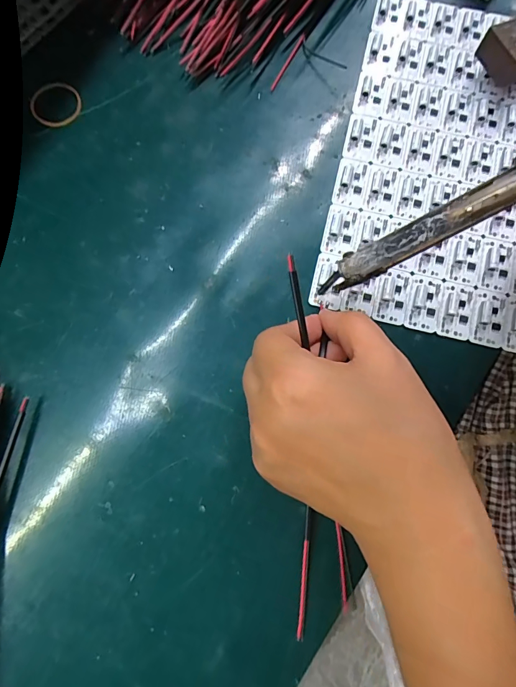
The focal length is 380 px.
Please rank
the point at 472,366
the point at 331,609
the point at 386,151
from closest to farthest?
1. the point at 331,609
2. the point at 472,366
3. the point at 386,151

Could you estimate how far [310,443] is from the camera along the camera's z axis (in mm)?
154

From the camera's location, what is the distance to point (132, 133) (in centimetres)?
25.8

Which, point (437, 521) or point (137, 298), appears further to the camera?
point (137, 298)

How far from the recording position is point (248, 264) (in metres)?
0.241

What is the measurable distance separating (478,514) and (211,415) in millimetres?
140

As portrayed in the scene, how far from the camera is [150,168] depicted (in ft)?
0.827

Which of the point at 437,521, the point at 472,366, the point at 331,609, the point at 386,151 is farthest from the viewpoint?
the point at 386,151

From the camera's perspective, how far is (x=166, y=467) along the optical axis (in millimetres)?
219

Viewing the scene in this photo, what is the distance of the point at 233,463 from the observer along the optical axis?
221 mm

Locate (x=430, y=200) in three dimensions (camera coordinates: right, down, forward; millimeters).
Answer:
(112, -93, 247)

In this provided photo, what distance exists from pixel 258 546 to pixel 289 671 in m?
0.064

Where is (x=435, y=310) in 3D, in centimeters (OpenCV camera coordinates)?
(11.0, -2.0, 23.4)

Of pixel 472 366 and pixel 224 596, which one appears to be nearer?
pixel 224 596

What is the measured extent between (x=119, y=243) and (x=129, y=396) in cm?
9.9

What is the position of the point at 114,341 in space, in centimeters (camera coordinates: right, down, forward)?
(-8.8, -0.1, 23.2)

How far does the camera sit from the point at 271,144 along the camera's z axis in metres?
0.256

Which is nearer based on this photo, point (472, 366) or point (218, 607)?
point (218, 607)

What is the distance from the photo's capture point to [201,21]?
0.268 m

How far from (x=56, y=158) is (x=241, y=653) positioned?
318 millimetres

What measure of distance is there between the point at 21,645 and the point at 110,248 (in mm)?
229

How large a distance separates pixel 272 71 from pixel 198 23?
63mm

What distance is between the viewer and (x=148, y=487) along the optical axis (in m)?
0.217
